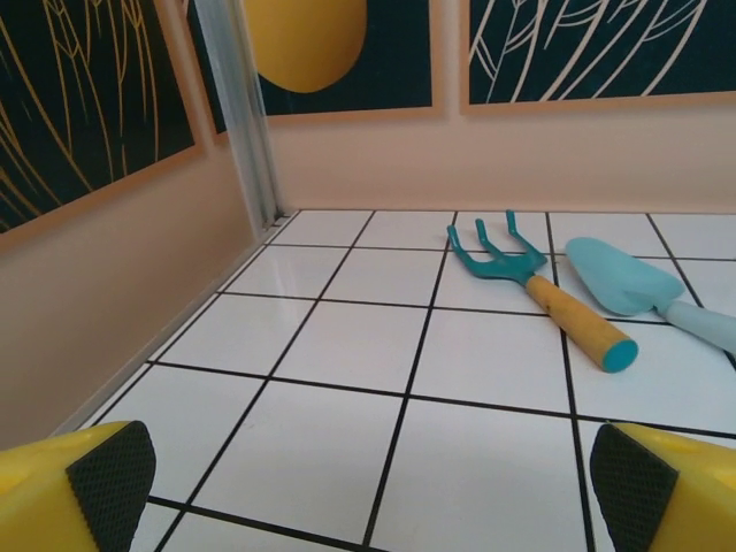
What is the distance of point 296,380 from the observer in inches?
12.42

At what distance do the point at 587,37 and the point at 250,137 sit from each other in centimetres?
39.4

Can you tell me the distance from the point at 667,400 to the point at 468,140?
35.6 centimetres

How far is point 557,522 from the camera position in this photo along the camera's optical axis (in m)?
0.21

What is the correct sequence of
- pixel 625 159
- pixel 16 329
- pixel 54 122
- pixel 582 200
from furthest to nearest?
pixel 582 200 → pixel 625 159 → pixel 54 122 → pixel 16 329

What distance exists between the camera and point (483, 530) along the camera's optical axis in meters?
0.21

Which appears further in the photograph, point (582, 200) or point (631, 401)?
point (582, 200)

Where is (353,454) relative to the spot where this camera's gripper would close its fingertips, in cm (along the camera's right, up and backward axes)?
(-0.8, -6.6, -16.4)

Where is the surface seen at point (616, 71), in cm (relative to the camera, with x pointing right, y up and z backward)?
(25.4, 20.9, -45.6)

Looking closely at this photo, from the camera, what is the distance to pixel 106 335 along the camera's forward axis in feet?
1.29

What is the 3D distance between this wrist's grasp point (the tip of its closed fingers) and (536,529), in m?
0.16

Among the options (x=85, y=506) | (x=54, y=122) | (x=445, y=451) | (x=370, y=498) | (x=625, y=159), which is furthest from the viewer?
(x=625, y=159)

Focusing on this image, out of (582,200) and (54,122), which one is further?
(582,200)

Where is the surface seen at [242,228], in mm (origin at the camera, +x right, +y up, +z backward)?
(-163, 66, -599)

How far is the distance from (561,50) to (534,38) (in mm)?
30

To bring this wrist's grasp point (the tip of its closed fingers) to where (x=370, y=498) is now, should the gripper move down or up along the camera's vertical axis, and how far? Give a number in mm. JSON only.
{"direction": "down", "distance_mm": 79}

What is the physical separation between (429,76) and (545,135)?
0.14 metres

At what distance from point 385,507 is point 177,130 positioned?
429 millimetres

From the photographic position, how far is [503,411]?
27.3 cm

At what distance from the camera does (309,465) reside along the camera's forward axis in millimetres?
254

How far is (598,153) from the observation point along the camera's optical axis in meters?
0.50

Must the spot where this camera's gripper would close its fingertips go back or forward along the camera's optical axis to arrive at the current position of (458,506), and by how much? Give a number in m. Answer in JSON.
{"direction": "forward", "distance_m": 0.130}

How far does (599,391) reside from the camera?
0.909 feet

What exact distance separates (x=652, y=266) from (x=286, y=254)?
339mm

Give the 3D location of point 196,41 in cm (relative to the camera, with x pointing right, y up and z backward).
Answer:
(-18.8, 26.2, -49.9)

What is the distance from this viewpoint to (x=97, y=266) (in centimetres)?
38.1

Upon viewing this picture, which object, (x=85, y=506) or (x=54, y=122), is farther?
(x=54, y=122)
